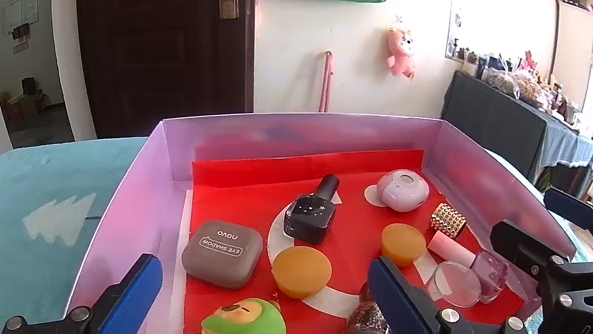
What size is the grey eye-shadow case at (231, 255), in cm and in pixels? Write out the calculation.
Physical size ~ 4.8 cm
Opposite edges: (188, 241), (256, 264)
Apparent size = sqrt((256 - 188)**2 + (264 - 241)**2) = 72 px
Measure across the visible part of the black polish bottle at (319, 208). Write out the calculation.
Physical size ~ 3.2 cm
Opposite edges: (296, 199), (334, 215)
Apparent size = sqrt((334 - 296)**2 + (215 - 199)**2) = 41 px
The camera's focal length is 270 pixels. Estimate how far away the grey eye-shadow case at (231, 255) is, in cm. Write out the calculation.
Depth = focal length * physical size / apparent size = 270 * 4.8 / 72 = 18.0 cm
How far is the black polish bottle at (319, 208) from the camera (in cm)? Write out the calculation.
Depth = focal length * physical size / apparent size = 270 * 3.2 / 41 = 21.1 cm
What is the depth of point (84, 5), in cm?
75.5
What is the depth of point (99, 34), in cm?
82.3
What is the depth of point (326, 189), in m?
0.226
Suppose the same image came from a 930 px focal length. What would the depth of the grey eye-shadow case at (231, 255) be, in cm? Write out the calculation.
Depth = focal length * physical size / apparent size = 930 * 4.8 / 72 = 62.0 cm
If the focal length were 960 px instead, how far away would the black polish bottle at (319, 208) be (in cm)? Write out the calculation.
Depth = focal length * physical size / apparent size = 960 * 3.2 / 41 = 74.9 cm
